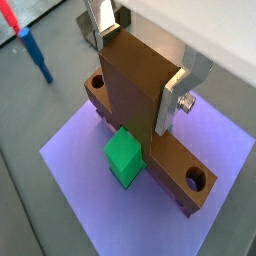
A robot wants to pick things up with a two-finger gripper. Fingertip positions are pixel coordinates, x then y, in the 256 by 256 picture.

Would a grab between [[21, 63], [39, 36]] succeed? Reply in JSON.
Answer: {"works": true}

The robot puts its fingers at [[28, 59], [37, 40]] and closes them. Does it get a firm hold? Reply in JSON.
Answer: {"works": true}

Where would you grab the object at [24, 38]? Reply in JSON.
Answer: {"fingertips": [[23, 56], [42, 43]]}

